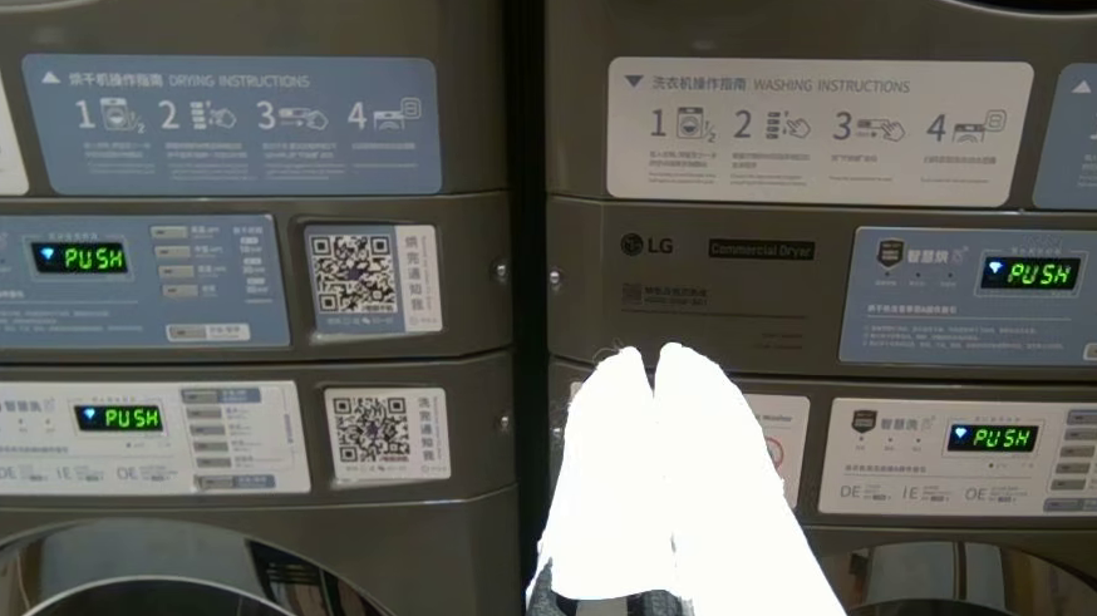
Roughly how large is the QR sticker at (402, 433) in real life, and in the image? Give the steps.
Physical size ≈ 9.8 cm
Edges: (330, 436), (447, 432)
Apparent size = sqrt((447 - 330)^2 + (436 - 432)^2) = 117 px
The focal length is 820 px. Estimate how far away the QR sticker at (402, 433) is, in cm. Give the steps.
Depth = focal length * physical size / apparent size = 820 * 9.8 / 117 = 68.7 cm
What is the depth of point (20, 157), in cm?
58.5
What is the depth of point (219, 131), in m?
0.584
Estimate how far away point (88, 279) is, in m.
0.622
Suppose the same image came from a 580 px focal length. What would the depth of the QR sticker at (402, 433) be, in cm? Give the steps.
Depth = focal length * physical size / apparent size = 580 * 9.8 / 117 = 48.6 cm
